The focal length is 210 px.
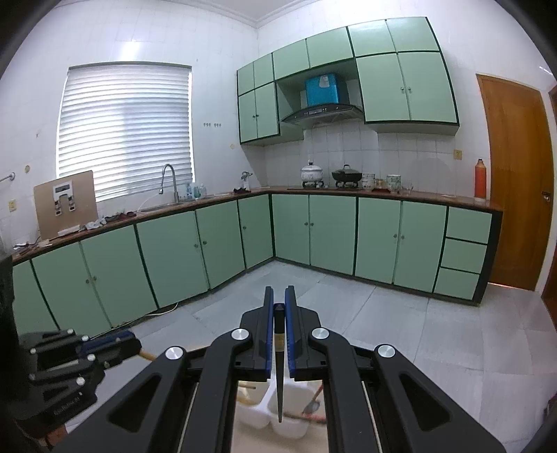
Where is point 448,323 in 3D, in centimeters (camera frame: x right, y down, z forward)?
(116.8, 59.4, 103.1)

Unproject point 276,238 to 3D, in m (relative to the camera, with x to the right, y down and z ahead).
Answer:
(-0.022, 0.012, 2.312)

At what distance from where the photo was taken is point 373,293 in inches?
62.22

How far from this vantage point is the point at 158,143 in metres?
1.680

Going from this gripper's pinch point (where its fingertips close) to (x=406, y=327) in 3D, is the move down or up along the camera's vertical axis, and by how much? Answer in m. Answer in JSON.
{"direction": "down", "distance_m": 0.554}

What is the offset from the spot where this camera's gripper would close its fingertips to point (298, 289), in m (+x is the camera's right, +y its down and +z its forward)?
(0.171, 0.402, 1.651)

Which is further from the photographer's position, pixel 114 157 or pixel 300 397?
pixel 114 157

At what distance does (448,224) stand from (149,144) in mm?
2581

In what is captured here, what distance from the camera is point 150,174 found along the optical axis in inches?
66.26

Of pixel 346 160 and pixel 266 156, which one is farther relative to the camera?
pixel 266 156

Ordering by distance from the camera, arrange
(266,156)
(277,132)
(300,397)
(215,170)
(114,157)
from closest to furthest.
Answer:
(300,397)
(114,157)
(277,132)
(215,170)
(266,156)

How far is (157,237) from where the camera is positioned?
135.1 centimetres

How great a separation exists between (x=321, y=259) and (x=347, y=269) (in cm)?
28.1

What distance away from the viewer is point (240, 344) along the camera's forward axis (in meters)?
0.073

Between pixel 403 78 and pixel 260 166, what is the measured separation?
80.92 inches

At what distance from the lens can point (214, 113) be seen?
6.794 ft

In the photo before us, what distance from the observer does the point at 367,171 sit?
1.964 m

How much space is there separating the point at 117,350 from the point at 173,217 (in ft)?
4.839

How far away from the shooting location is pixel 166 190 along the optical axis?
1.810 m

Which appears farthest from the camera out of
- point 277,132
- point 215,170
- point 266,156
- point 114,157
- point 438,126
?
point 266,156

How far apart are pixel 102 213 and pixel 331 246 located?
208.6 cm

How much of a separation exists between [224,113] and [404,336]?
9.007ft

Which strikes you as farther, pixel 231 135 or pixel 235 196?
pixel 231 135

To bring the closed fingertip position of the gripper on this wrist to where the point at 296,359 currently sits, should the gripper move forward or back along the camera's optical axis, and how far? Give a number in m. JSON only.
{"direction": "back", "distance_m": 0.059}

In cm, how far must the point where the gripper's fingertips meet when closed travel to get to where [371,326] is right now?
135.6

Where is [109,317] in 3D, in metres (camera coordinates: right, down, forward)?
(-1.214, 0.572, 1.096)

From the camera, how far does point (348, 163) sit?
6.818 ft
